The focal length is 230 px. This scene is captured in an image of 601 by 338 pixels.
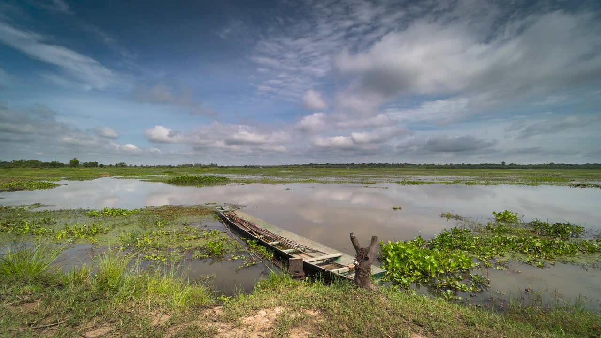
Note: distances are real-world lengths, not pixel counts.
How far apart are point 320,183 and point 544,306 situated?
2760 cm

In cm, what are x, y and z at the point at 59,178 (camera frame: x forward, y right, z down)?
(3922, -4036, 161)

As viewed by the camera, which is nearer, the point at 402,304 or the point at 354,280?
the point at 402,304

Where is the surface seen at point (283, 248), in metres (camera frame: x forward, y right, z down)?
(8.25, -0.60, 2.80)

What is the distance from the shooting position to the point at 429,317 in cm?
392

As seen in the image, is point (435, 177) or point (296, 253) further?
point (435, 177)

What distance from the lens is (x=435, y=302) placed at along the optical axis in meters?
4.55

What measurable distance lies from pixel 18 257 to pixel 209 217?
31.9ft

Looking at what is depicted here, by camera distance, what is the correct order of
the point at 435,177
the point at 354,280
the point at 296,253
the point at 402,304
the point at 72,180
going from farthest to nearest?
the point at 435,177, the point at 72,180, the point at 296,253, the point at 354,280, the point at 402,304

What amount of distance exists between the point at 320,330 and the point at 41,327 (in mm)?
3788

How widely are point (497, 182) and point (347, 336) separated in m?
41.8

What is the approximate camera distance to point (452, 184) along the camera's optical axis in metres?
31.6

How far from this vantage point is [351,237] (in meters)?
4.89

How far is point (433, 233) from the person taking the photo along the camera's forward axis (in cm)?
1070

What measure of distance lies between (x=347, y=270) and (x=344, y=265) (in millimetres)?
846

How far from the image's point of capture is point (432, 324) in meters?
3.70

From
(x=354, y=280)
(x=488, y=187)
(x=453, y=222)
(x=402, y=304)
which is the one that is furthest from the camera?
(x=488, y=187)

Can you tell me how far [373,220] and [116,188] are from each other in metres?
29.3

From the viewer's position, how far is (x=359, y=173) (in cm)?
6144

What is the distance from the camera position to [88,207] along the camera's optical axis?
15.8 metres

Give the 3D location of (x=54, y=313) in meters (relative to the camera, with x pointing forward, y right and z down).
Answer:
(3.38, -3.56, 2.09)

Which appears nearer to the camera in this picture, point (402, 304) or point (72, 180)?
point (402, 304)

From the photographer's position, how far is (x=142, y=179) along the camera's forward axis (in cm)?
4091
